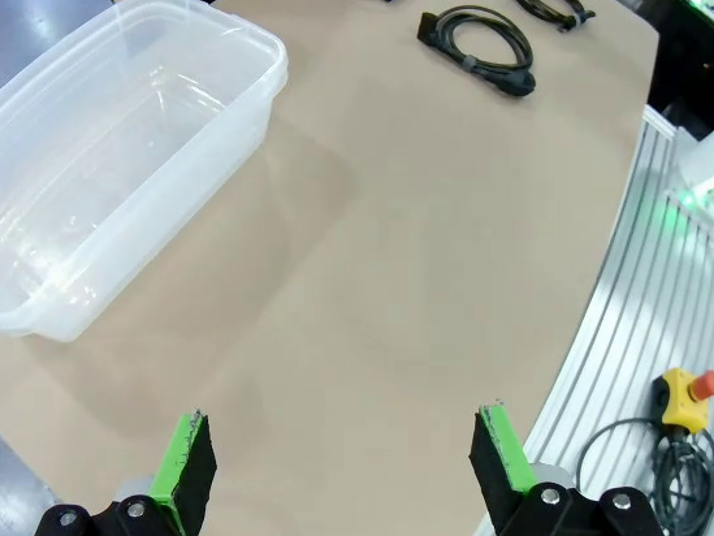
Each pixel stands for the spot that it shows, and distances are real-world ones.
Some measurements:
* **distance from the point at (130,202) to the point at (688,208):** 92.6 centimeters
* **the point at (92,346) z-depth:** 36.1 centimeters
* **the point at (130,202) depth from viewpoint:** 30.1 centimeters
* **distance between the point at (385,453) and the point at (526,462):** 28.1 centimeters
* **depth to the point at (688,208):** 75.4 centimeters
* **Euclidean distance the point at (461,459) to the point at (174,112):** 44.8 centimeters
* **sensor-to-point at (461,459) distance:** 37.5 centimeters
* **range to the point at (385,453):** 36.8 centimeters
